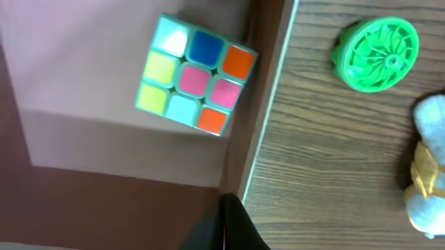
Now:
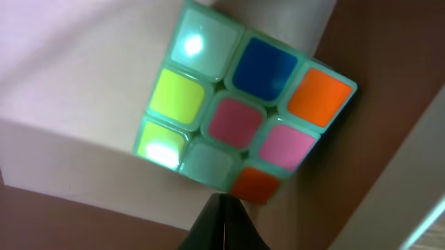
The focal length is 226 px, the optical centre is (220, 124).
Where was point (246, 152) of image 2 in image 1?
[203, 98]
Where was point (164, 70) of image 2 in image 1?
[151, 52]
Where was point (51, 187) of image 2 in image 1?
[70, 162]
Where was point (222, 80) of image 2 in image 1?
[184, 56]
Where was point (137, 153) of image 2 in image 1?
[137, 106]
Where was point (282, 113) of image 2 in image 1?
[220, 73]
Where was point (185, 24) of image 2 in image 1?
[161, 26]
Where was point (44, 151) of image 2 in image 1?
[63, 133]
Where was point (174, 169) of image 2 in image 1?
[162, 114]
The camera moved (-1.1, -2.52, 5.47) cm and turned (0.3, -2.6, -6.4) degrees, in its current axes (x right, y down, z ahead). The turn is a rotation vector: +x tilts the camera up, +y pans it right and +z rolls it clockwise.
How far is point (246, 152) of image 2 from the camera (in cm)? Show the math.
Match in image 1: (203, 98)
Lens distortion: small
Without the rotation = (203, 98) rotated by (-0.3, 2.6, 6.4) degrees = (216, 98)
Shift in y = 98 - 152 = -54 px
Pixels from centre = 98 - 124 = -26 px
Depth = (focal length * move down - pixels from centre * move ahead) / shift = (226 * (-2.52) - (-26) * 5.47) / (-54) = (-569.52 - (-142.22)) / (-54) = -427.3 / (-54) = 7.9 cm
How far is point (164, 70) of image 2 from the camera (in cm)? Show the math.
Match in image 1: (151, 52)
Lens distortion: small
Without the rotation = (151, 52) rotated by (-0.3, 2.6, 6.4) degrees = (170, 48)
Shift in y = 48 - 70 = -22 px
Pixels from centre = 48 - 124 = -76 px
Depth = (focal length * move down - pixels from centre * move ahead) / shift = (226 * (-2.52) - (-76) * 5.47) / (-22) = (-569.52 - (-415.72)) / (-22) = -153.8 / (-22) = 7.0 cm
